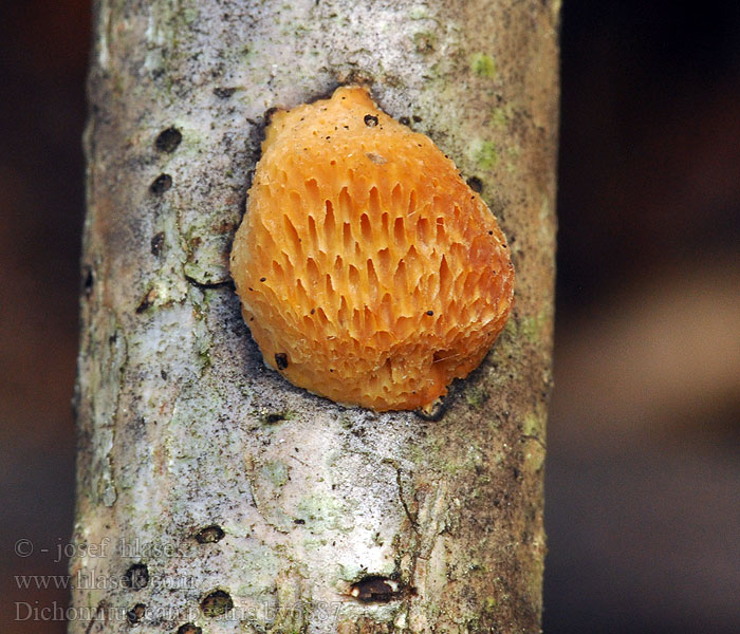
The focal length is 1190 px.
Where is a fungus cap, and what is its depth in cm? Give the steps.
Position in the image: (368, 258)
Opposite edges: (301, 106), (431, 401)
Apparent size = √((431 - 301)² + (401 - 106)²) = 322 px
Real size ≈ 2.0 cm
Depth = focal length · real size / apparent size = 1190 · 2.0 / 322 = 7.4 cm
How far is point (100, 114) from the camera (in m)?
0.087
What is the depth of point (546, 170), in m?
0.088
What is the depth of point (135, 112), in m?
0.083
